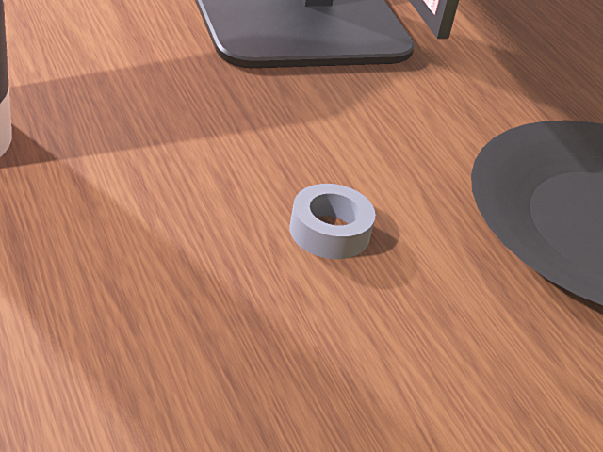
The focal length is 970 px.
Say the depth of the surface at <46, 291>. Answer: 0.555 m
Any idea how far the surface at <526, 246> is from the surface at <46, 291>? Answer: 0.299 m
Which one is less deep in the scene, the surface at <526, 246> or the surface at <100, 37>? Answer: the surface at <526, 246>
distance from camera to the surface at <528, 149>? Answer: 0.713 m
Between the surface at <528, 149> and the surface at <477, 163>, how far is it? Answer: 0.056 m
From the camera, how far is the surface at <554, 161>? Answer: 0.715 m
